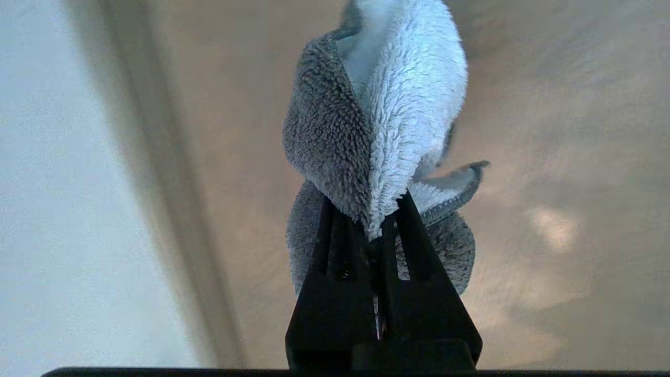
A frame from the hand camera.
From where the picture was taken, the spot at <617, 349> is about 28.6cm away.
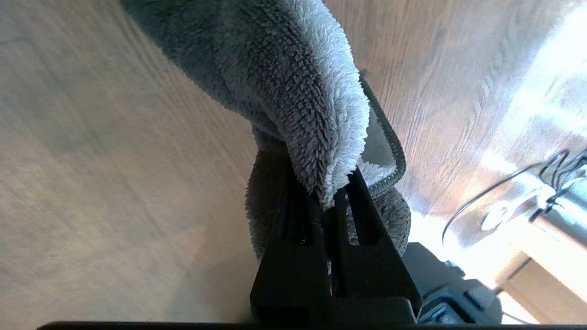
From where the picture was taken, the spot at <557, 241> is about 124.0cm away.
